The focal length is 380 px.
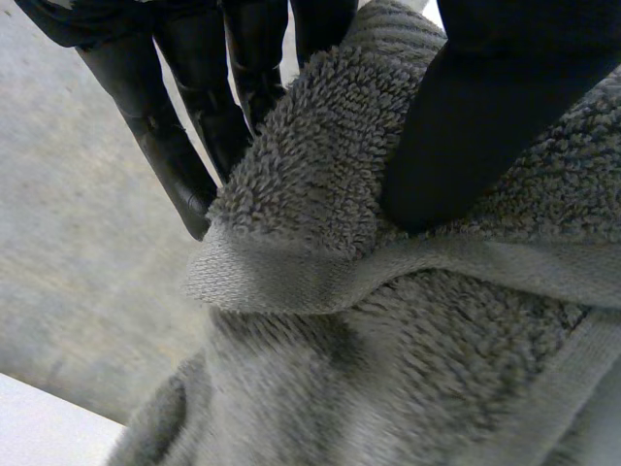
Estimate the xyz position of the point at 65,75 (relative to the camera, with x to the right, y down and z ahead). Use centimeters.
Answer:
(-27.1, -17.7, 41.5)

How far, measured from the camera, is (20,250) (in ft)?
1.335

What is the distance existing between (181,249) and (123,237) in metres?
0.066

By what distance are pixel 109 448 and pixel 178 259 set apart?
20.5 cm

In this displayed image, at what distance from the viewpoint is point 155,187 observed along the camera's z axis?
0.448 metres

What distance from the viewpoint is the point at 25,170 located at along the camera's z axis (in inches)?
15.99

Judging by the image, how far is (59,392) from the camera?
42.2 centimetres

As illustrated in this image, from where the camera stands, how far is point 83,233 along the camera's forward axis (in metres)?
0.425

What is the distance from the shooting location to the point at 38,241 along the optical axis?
0.412 meters

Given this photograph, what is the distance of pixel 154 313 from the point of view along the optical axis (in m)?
0.451

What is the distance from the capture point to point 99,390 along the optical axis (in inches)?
17.09

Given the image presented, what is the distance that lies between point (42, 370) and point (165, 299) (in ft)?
0.482

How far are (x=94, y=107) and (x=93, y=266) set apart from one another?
0.589 ft

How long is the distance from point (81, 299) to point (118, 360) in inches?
3.24

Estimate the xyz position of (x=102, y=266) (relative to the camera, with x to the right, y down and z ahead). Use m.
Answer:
(-0.239, 0.035, 0.432)

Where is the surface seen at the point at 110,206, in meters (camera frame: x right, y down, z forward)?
(-0.230, -0.034, 0.433)

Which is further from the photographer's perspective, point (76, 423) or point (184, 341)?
point (184, 341)

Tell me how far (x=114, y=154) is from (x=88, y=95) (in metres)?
0.070

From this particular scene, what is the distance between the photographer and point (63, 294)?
420 millimetres
